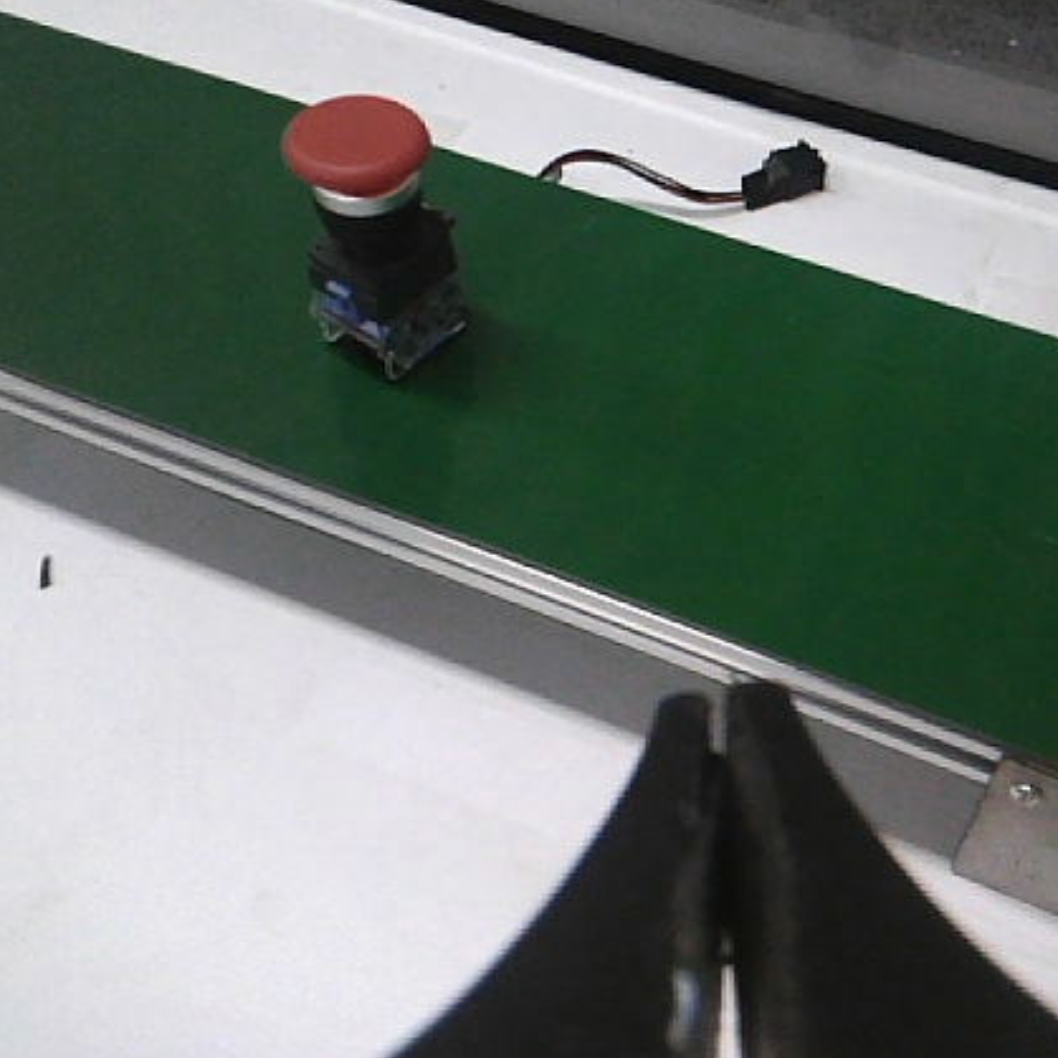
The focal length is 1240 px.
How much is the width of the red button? 36 millimetres
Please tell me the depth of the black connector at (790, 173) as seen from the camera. 545 millimetres
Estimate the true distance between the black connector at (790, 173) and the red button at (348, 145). 263 millimetres
